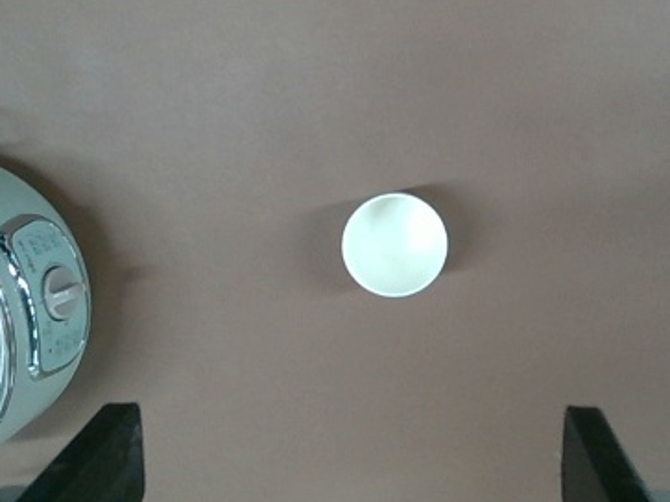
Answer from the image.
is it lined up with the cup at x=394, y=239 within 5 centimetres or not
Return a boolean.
True

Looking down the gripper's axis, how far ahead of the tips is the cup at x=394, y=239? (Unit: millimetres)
Approximately 403 millimetres.

